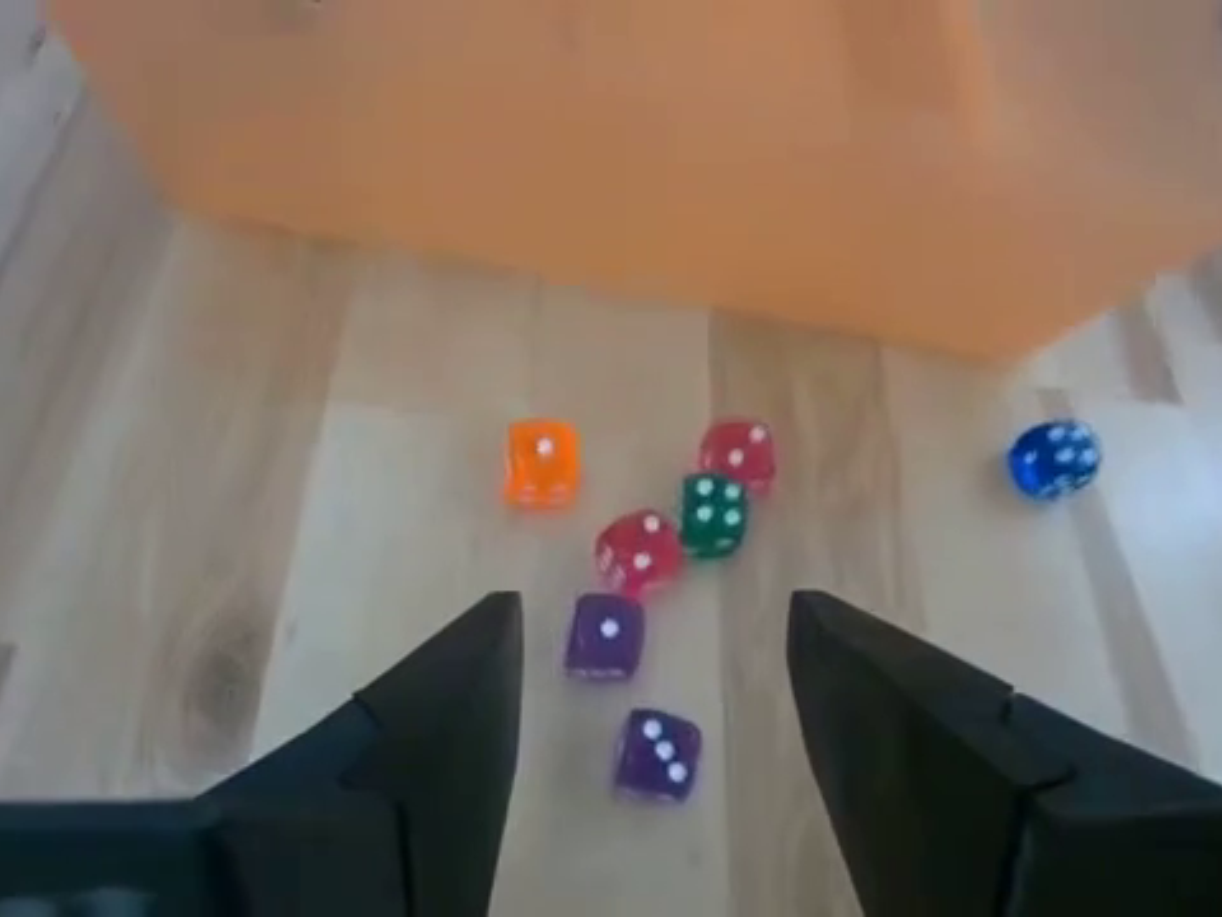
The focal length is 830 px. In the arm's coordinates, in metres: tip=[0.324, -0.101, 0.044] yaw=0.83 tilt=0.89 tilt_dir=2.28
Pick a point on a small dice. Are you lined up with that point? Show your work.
Small dice: at (637, 551)
Going straight down, the gripper lands at: (599, 717)
Offset right in the image ≈ 0.005 m
Offset up in the image ≈ 0.029 m
Image right, in the arm's axes = (cos(yaw), sin(yaw)) = (cos(0.83), sin(0.83)) = (0.675, 0.738)
Image up, in the arm's axes = (-sin(yaw), cos(yaw)) = (-0.738, 0.675)
Move = offset right * image right + offset up * image up = 0.005 * (0.675, 0.738) + 0.029 * (-0.738, 0.675) = (-0.018, 0.023) m
Target = tip + move = (0.324, -0.101) + (-0.018, 0.023) = (0.306, -0.078) m
Distance to move = sqrt((-0.018)^2 + 0.023^2) = 0.029 m
Lined up (within 0.02 m)? 0.029 >= 0.02, so no
